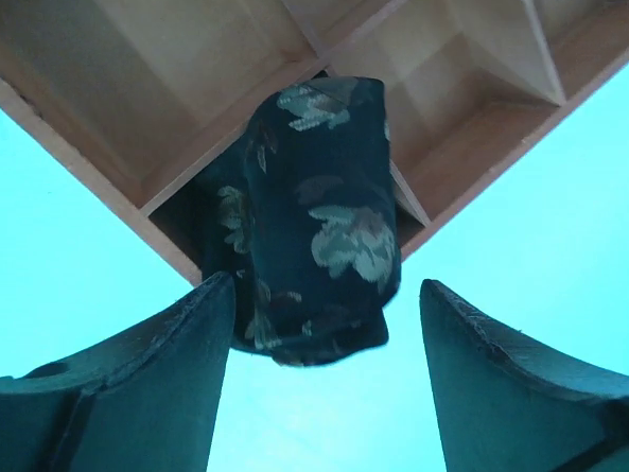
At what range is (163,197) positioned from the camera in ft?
0.53

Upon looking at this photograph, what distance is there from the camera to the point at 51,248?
19.8 cm

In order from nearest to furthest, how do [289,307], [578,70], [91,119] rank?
[289,307]
[91,119]
[578,70]

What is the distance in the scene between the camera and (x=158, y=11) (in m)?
0.18

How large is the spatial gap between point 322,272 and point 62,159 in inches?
3.57

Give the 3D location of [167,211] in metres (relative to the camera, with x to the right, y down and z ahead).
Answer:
(-0.056, -0.009, 0.176)

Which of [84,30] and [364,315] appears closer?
[364,315]

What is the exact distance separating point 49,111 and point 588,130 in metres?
0.29

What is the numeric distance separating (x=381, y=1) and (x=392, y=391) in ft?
0.74

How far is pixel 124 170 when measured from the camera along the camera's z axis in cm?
19.4

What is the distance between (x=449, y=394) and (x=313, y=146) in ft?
0.25

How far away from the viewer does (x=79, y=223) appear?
0.650ft

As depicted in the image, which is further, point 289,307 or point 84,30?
point 84,30

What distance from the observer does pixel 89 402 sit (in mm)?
62

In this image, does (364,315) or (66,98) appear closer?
(364,315)

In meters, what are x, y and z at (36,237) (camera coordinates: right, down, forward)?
(-0.116, 0.000, 0.194)

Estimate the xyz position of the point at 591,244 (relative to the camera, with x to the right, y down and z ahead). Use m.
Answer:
(0.193, 0.006, 0.308)

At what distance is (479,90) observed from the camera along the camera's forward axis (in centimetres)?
23.5

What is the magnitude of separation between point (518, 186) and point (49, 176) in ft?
0.80

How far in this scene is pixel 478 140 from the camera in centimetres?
22.2

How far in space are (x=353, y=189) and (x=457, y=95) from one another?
132mm

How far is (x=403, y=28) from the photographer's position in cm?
21.4

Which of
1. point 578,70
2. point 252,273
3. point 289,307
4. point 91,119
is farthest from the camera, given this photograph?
point 578,70
